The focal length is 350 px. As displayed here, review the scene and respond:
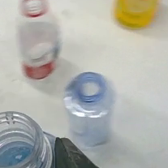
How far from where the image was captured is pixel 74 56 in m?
0.58

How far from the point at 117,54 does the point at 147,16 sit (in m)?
0.07

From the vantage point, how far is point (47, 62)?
19.84 inches

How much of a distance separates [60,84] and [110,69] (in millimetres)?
81

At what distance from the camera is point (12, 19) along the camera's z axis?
2.024 feet

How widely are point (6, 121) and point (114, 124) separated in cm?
40.0

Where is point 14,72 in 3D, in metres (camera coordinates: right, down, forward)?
(-0.116, -0.019, 0.571)

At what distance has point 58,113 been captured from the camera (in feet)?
1.77

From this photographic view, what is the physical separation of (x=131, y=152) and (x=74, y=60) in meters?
0.17

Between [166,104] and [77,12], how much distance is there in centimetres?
21.6

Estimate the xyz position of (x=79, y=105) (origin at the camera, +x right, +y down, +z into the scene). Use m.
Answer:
(-0.007, 0.022, 0.370)

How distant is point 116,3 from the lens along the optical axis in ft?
1.91

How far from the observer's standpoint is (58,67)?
1.880 feet

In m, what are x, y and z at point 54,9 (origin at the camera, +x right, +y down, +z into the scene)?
(-0.053, -0.131, 0.624)

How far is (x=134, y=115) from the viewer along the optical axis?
53.6 cm

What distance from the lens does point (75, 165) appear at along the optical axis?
107 mm

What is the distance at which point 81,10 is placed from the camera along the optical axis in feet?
2.04
